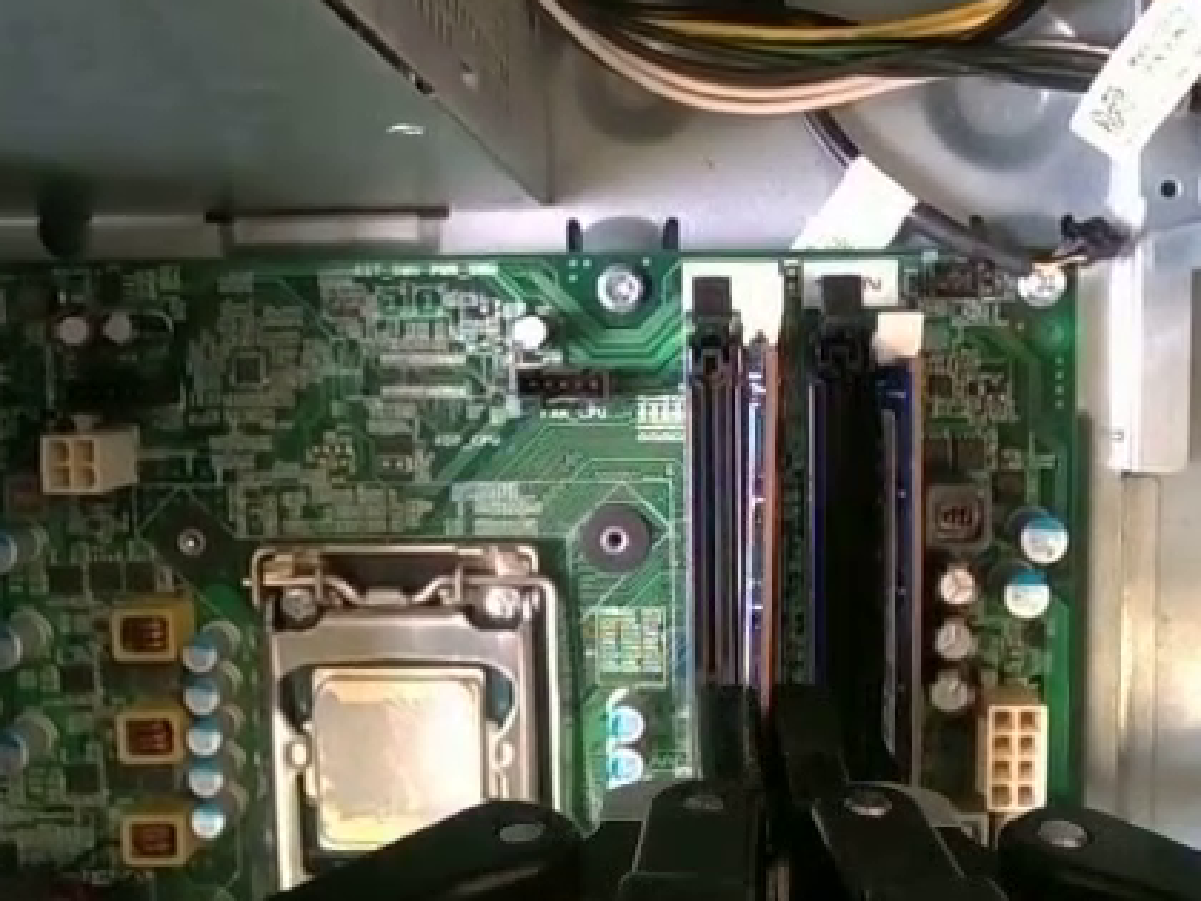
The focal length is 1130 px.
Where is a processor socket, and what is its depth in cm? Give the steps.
Location: (410, 653)
Opposite edges: (269, 717), (557, 692)
Size in pixels = sqrt((557 - 269)^2 + (717 - 692)^2) = 289 px
Real size: about 5.0 cm
Distance from the camera = focal length * real size / size in pixels = 1130 * 5.0 / 289 = 19.6 cm
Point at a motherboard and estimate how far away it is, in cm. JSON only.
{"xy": [195, 579], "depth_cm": 19.9}
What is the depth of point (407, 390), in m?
0.20
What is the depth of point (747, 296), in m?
0.19
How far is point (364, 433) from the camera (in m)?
0.20
